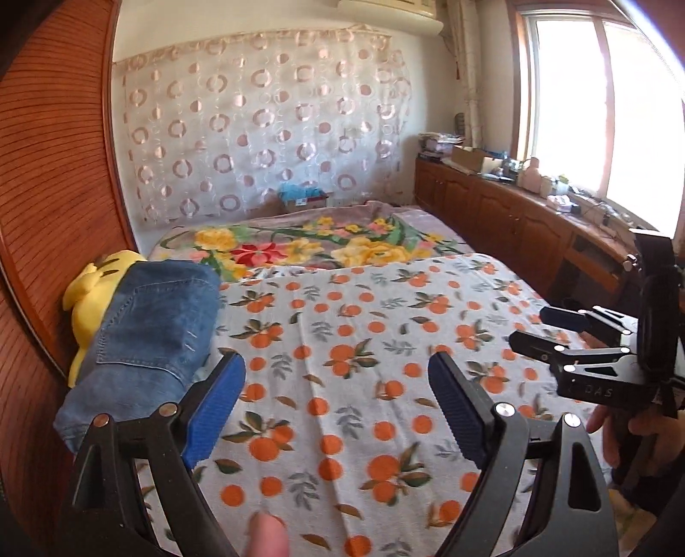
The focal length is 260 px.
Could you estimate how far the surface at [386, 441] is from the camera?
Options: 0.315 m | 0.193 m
0.193 m
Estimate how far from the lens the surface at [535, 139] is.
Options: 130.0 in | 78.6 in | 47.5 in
47.5 in
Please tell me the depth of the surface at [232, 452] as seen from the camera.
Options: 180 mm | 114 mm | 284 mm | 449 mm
180 mm
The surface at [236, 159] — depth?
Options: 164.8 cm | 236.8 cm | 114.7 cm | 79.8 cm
164.8 cm
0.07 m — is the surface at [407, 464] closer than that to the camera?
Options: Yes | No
No
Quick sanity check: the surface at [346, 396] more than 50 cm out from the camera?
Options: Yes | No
No
